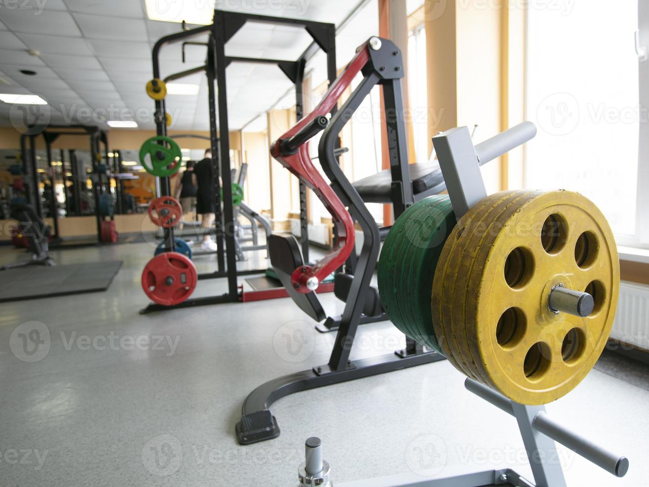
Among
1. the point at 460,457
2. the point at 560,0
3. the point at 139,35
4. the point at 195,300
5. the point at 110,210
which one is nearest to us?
the point at 460,457

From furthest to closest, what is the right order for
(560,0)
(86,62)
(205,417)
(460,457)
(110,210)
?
(110,210) > (86,62) > (560,0) > (205,417) > (460,457)

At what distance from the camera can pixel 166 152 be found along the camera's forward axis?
3368mm

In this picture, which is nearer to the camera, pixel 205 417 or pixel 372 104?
pixel 205 417

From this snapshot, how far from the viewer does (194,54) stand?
5.20m

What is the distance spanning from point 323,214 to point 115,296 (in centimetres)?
380

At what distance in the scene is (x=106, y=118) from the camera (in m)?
8.90

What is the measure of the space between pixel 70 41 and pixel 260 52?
2.17 meters

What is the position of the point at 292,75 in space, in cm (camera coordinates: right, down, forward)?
(-29, -155, 380)

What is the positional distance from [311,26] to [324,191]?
1890 millimetres

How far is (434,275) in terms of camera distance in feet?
2.66

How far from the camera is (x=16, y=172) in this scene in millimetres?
6417

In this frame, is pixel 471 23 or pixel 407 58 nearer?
pixel 471 23

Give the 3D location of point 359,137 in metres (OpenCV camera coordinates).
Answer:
(0.51, -1.52, 5.85)

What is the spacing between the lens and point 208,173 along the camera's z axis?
215 inches

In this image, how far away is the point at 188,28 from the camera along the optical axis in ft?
14.6

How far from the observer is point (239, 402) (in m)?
1.87

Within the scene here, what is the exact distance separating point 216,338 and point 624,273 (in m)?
2.45

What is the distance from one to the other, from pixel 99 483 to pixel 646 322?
2405 mm

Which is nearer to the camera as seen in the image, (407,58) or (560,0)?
(560,0)

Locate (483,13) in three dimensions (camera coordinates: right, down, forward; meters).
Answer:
(1.13, -1.62, 2.88)

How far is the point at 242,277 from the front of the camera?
4.62 m

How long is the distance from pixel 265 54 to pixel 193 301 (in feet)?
11.9
